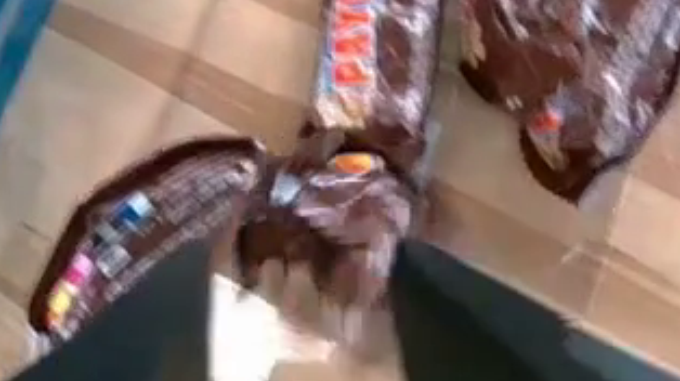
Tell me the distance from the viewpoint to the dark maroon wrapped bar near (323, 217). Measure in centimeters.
18.1 cm
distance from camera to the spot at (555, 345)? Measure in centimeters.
7.5 cm
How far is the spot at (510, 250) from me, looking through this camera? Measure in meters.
0.221 m
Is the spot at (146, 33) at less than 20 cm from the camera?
no
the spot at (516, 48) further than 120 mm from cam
yes
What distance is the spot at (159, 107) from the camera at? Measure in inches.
9.5 in
